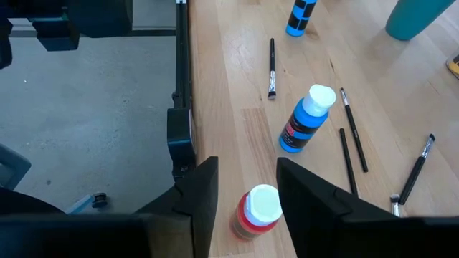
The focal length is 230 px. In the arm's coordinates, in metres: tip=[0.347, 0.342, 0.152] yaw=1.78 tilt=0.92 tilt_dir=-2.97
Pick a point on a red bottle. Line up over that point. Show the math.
Red bottle: at (257, 211)
Spot straight below the gripper: (236, 213)
Gap right in the picture ≈ 0.012 m
Gap up in the picture ≈ -0.005 m
Picture right, in the arm's axes = (cos(yaw), sin(yaw)) = (cos(1.78), sin(1.78)) = (-0.208, 0.978)
Picture up, in the arm's axes = (-sin(yaw), cos(yaw)) = (-0.978, -0.208)
Move = gap right × picture right + gap up × picture up = 0.012 × (-0.208, 0.978) + (-0.005) × (-0.978, -0.208) = (0.002, 0.013) m
Target = tip + move = (0.347, 0.342) + (0.002, 0.013) = (0.349, 0.355) m
Distance to move = √(0.002² + 0.013²) = 0.013 m
Already lined up (within 0.02 m)? 0.013 < 0.02, so yes
